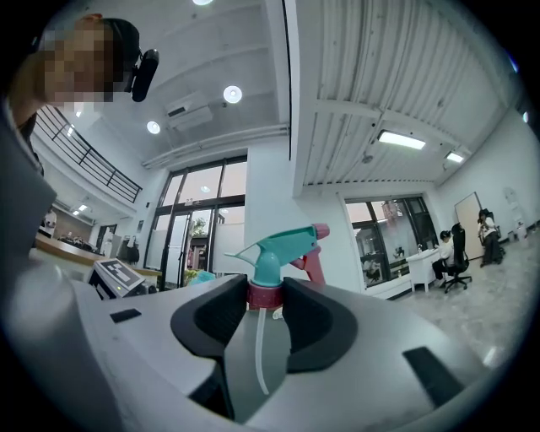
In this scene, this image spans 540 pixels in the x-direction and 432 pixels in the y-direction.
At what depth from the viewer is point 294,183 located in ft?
8.112

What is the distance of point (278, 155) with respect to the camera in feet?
11.636

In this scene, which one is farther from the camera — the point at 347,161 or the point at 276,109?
the point at 276,109

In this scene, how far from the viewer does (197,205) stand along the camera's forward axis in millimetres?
3566

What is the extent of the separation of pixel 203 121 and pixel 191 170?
71.96 inches

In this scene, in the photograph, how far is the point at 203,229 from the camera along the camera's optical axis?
3.312 m

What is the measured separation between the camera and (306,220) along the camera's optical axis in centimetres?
267.6

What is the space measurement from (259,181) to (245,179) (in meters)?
0.676

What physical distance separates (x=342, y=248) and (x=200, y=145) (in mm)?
5088

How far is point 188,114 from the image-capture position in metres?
2.936

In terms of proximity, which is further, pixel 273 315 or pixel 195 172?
pixel 195 172

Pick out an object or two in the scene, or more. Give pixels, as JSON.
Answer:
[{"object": "dip tube", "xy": [256, 359]}]

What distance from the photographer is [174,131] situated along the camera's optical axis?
3.378 m

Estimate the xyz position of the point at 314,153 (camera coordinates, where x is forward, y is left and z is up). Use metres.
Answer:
(2.051, -0.821, 1.082)

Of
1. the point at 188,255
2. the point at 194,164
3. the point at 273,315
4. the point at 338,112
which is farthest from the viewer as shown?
the point at 194,164

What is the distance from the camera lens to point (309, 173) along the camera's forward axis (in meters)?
2.536

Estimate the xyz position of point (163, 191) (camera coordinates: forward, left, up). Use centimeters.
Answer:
(399.8, 394.6, 85.1)

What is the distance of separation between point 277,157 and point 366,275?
379.3 cm
